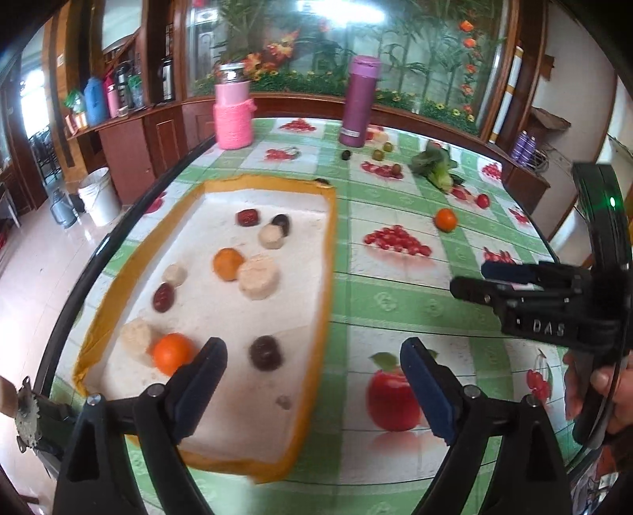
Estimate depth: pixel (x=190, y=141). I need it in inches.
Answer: 46.4 in
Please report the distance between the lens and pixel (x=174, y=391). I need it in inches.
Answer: 2.7 in
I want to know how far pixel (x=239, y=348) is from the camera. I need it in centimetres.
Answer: 18.8 cm
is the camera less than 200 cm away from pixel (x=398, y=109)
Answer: Yes
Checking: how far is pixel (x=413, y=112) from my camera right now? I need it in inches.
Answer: 41.0 in
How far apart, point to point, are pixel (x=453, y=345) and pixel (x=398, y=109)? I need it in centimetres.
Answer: 130.5 cm
